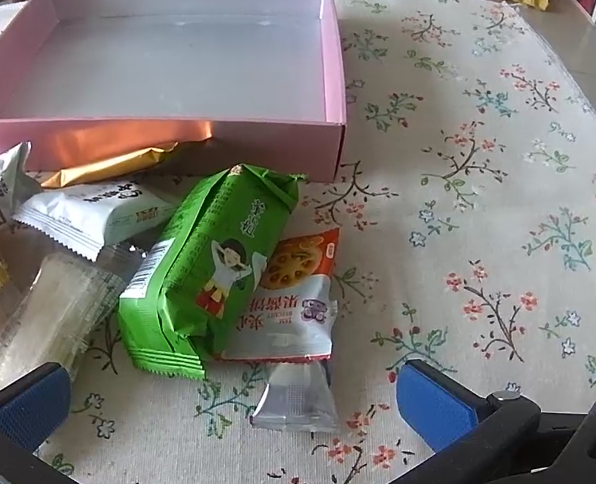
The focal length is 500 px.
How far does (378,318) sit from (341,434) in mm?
62

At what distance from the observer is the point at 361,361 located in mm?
233

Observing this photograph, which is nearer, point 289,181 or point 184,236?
point 184,236

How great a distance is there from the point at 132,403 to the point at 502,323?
189 millimetres

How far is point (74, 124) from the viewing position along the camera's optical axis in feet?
0.847

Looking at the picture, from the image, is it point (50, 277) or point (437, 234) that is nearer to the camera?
point (50, 277)

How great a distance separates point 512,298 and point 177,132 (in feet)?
0.671

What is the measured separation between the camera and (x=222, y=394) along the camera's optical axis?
22.0 centimetres

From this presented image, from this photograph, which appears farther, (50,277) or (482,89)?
(482,89)

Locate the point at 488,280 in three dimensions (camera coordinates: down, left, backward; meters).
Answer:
(0.021, -0.105, -0.262)

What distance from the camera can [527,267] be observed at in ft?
0.878

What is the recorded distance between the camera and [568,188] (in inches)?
11.95

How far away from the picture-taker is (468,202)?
0.292m

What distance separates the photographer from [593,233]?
281 mm

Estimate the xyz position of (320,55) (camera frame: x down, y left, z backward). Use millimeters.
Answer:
(-146, -20, -376)

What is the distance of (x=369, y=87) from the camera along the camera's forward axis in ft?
1.165

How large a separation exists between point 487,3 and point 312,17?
20.2 centimetres
